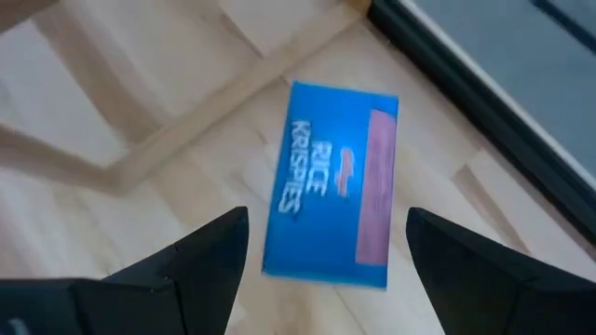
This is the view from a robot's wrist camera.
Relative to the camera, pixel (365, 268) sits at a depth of 0.097 m.
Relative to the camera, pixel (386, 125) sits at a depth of 0.110 m.
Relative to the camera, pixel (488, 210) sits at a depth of 0.237 m.
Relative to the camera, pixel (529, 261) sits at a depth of 0.065 m.
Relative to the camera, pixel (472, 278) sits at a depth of 0.070 m.
